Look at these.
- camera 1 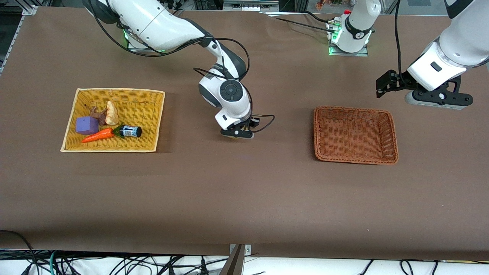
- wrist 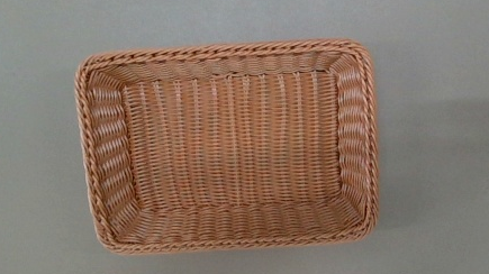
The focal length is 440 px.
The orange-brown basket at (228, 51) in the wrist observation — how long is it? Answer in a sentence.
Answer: It's about 34.1 cm long.
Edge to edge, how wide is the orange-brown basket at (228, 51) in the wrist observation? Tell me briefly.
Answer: roughly 23.9 cm
